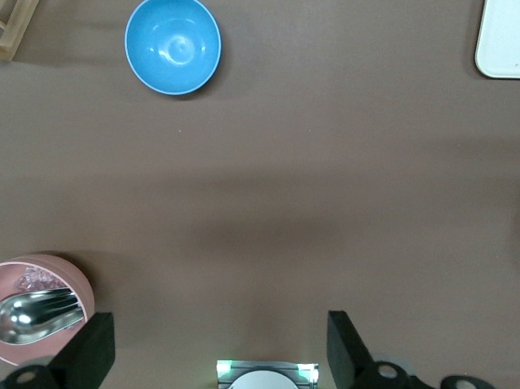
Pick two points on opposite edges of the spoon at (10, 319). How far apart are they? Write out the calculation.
Real size ≈ 8.0 cm
Edges: (5, 299), (17, 344)
Size in pixels = √((17 - 5)² + (344 - 299)²) = 47 px
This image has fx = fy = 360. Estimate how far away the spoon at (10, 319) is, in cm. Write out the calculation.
Depth = focal length · real size / size in pixels = 360 · 8.0 / 47 = 61.3 cm
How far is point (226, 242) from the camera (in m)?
0.621
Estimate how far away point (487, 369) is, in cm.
66.3
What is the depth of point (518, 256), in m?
0.604
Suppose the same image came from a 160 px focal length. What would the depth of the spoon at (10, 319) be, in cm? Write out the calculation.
Depth = focal length · real size / size in pixels = 160 · 8.0 / 47 = 27.2 cm
